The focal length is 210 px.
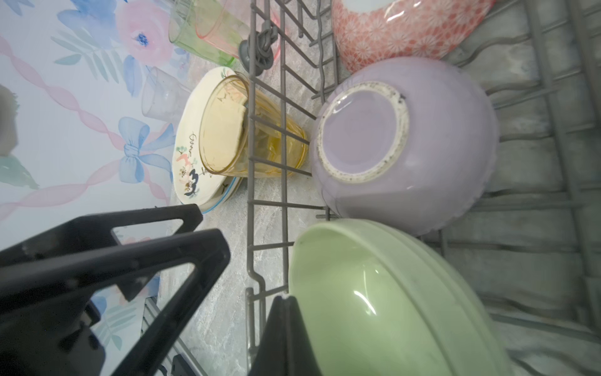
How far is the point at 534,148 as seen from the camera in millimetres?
121

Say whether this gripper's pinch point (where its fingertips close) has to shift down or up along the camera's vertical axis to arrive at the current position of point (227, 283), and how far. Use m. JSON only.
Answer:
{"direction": "down", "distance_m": 0.079}

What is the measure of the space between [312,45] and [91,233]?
0.266 m

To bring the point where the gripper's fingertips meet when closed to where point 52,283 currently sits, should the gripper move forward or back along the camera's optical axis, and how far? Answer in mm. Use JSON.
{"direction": "back", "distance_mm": 36}

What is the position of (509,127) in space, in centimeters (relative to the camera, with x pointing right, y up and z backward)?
(13.8, 3.4, -12.8)

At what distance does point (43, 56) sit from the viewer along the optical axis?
0.392 m

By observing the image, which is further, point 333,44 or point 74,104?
point 74,104

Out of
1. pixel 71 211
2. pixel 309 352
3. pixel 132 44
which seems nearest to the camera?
pixel 309 352

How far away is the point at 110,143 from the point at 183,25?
0.326 m

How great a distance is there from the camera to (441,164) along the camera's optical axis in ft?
0.333

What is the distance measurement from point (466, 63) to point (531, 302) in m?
0.143

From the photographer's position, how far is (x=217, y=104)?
0.217 m

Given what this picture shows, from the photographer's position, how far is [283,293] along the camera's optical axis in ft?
0.581

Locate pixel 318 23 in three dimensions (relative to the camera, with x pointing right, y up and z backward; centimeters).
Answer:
(3.9, 17.4, -23.9)

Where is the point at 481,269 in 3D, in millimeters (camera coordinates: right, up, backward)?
(123, -47, -131)

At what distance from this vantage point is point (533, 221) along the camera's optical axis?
119 millimetres

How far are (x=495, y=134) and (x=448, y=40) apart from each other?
0.074m

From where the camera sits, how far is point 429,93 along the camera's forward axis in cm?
10.0

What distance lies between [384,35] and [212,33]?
0.586 feet

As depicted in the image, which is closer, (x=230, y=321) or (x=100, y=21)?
(x=230, y=321)

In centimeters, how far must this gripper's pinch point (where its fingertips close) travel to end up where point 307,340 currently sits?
2.8

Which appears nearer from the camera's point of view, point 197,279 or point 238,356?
point 197,279

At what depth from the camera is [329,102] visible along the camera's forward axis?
0.134 meters

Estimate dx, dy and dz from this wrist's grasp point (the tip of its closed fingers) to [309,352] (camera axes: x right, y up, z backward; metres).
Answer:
(0.009, 0.005, 0.031)

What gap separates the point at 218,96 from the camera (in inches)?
8.25

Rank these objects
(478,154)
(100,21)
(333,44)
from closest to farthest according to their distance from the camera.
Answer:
(478,154), (333,44), (100,21)
